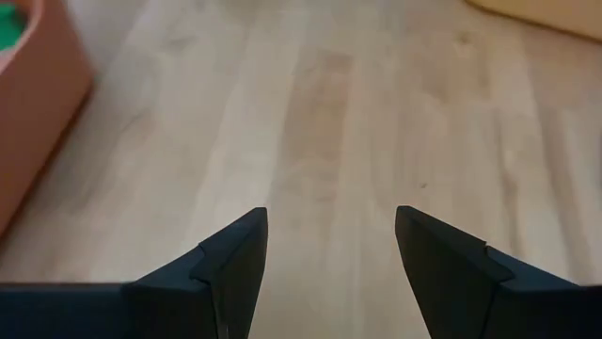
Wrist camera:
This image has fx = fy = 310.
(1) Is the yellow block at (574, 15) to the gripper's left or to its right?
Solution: right
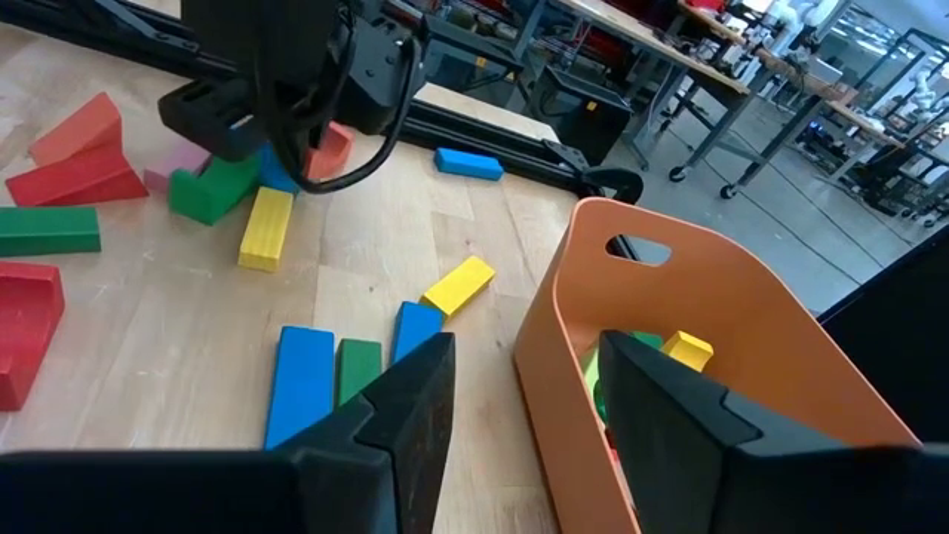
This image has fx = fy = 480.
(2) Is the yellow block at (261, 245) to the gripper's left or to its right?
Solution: left
